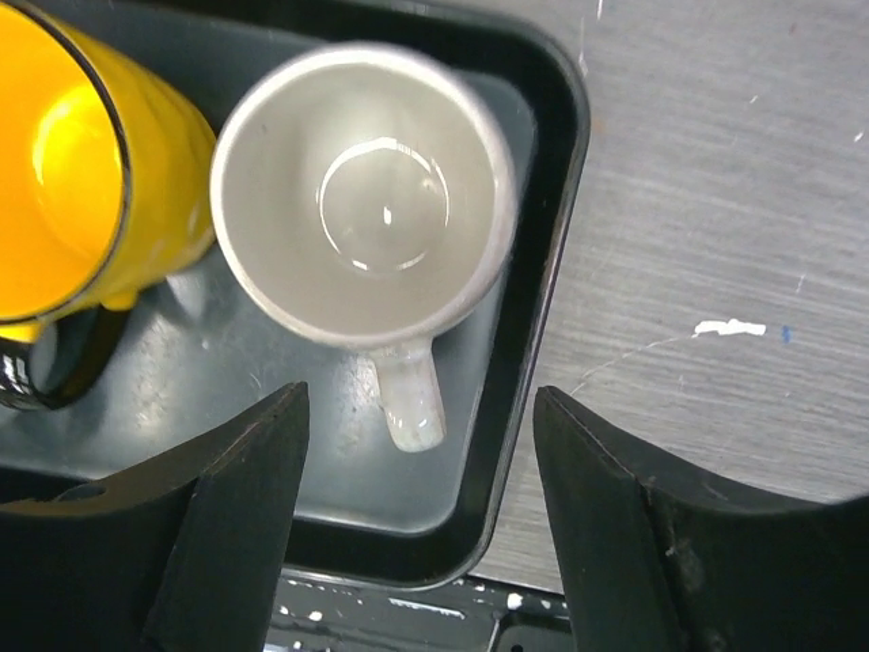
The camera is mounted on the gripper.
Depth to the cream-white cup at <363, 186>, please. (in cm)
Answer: 21.1 centimeters
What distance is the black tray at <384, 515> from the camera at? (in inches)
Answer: 10.2 inches
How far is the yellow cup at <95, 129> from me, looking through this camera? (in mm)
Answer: 208 millimeters
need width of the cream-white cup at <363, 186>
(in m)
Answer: 0.080 meters
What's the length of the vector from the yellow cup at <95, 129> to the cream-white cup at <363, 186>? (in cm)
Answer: 10.7 centimeters
